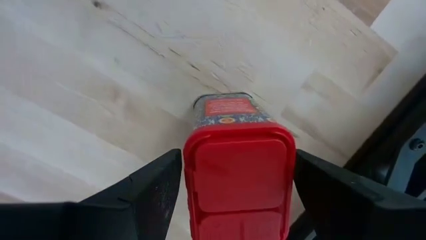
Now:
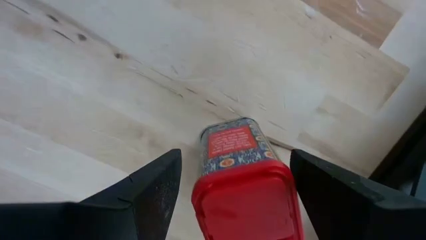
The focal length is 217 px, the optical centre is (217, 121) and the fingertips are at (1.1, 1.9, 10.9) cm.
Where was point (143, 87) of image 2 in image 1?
[123, 43]
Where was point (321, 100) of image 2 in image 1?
[309, 77]
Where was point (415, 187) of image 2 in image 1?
[391, 169]
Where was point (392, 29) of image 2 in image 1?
[385, 7]
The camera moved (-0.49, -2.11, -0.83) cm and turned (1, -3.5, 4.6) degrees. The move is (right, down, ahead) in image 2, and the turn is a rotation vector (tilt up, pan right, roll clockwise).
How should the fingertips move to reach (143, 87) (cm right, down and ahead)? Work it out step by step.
In image 1: (123, 43)
Lens distortion: small
With the camera's turn undone = (123, 43) rotated by (-1, 3.5, -4.6) degrees = (133, 56)
Shift in y = 56 - 87 = -31 px
Pixels from centre = 56 - 121 = -65 px
Depth = (focal length · move down - pixels from centre · move ahead) / shift = (217 · (-2.11) - (-65) · (-0.83)) / (-31) = (-457.87 - 53.95) / (-31) = -511.82 / (-31) = 16.5 cm
Right of the camera = (x - centre x) · depth / focal length = (143 - 217) · 16.5 / 217 = -5.6 cm
Down from the camera = (y - centre y) · depth / focal length = (87 - 121) · 16.5 / 217 = -2.6 cm
From the fingertips = (right, down, depth) - fingertips = (-5.6, -2.6, 16.5) - (1.1, 1.9, 10.9) = (-6.7, -4.5, 5.6) cm
Would the fingertips close on that exact spot? no
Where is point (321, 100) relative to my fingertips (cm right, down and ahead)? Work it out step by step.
In image 1: (309, 77)
Lens distortion: small
With the camera's turn undone = (309, 77) rotated by (-1, 3.5, -4.6) degrees = (321, 72)
Shift in y = 72 - 100 = -28 px
Pixels from centre = 72 - 121 = -49 px
Depth = (focal length · move down - pixels from centre · move ahead) / shift = (217 · (-2.11) - (-49) · (-0.83)) / (-28) = (-457.87 - 40.67) / (-28) = -498.54 / (-28) = 17.8 cm
Right of the camera = (x - centre x) · depth / focal length = (321 - 217) · 17.8 / 217 = 8.5 cm
Down from the camera = (y - centre y) · depth / focal length = (100 - 121) · 17.8 / 217 = -1.7 cm
From the fingertips = (right, down, depth) - fingertips = (8.5, -1.7, 17.8) - (1.1, 1.9, 10.9) = (7.4, -3.6, 6.9) cm
Would the fingertips close on that exact spot? no
